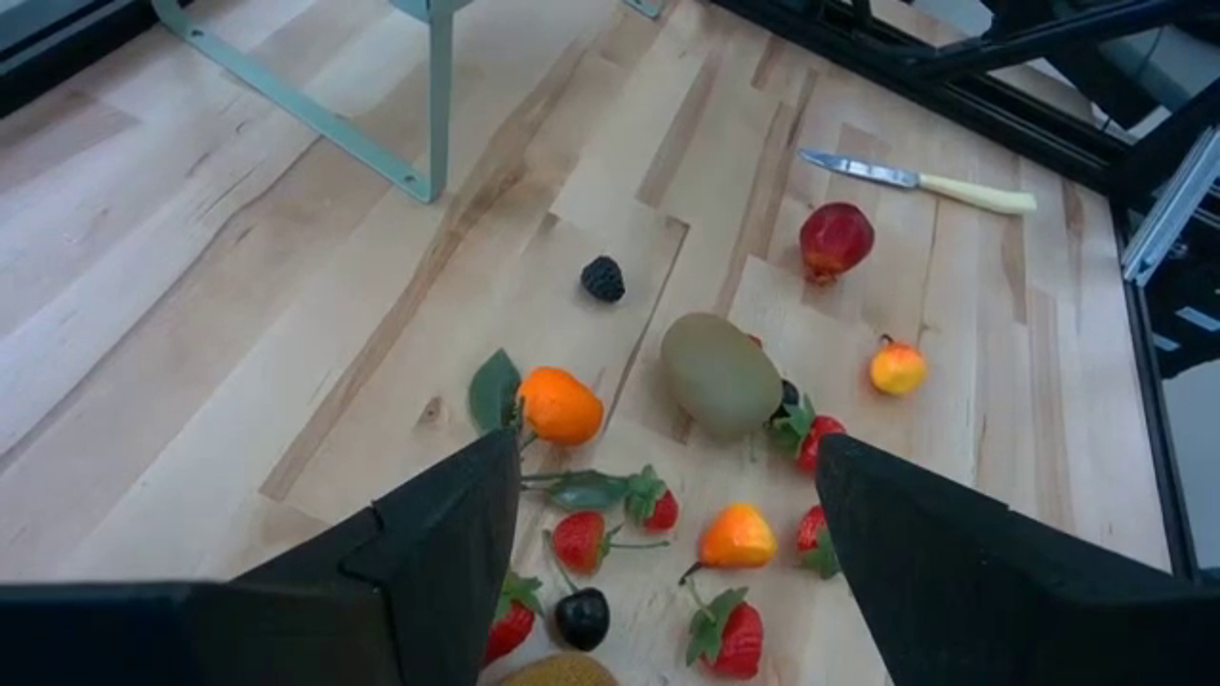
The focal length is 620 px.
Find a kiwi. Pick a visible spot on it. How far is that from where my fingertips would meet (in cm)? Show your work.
Where the fingertips would meet: pixel (672, 456), depth ≈ 11.0 cm
Kiwi: pixel (725, 372), depth ≈ 31.4 cm
Forward = object depth - fingertip depth = 31.4 - 11.0 = 20.4 cm
Right of the fingertips ≈ 4.6 cm
Down from the fingertips ≈ -0.7 cm
Straight-line distance = √(forward² + right² + down²) = √(20.4² + 4.6² + (-0.7)²) = 20.9 cm
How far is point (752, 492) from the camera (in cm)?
33.2
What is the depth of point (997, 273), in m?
0.482
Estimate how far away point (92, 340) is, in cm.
28.1
